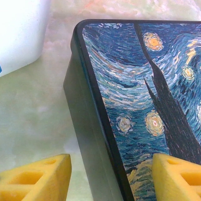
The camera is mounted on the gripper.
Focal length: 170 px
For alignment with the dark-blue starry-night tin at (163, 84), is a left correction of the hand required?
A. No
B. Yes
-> A.
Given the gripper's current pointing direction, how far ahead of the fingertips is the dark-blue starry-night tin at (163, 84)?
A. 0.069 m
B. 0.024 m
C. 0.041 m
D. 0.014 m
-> C.
